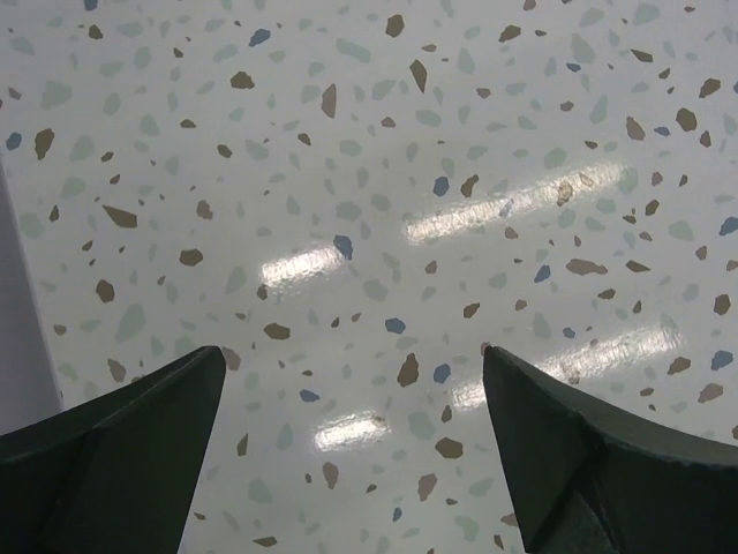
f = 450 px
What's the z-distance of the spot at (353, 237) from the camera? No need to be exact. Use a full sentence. The distance from the camera to the spot at (353, 237) is 0.35 meters.
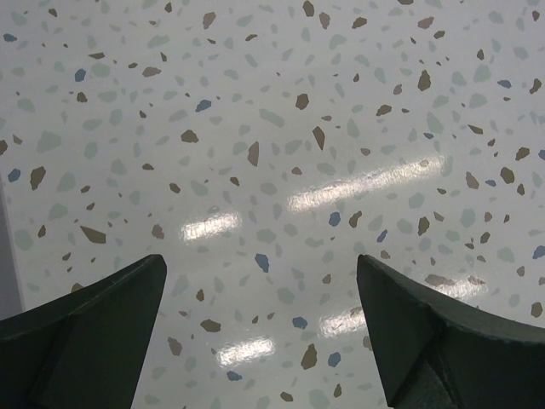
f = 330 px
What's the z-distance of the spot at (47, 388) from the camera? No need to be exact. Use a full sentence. The distance from the camera to the spot at (47, 388) is 0.07 meters.
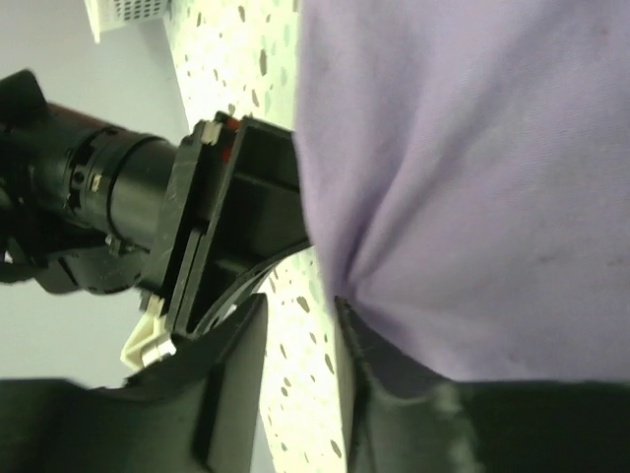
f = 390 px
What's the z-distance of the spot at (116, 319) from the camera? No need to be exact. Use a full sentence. The distance from the camera to the spot at (116, 319) is 0.52 meters.
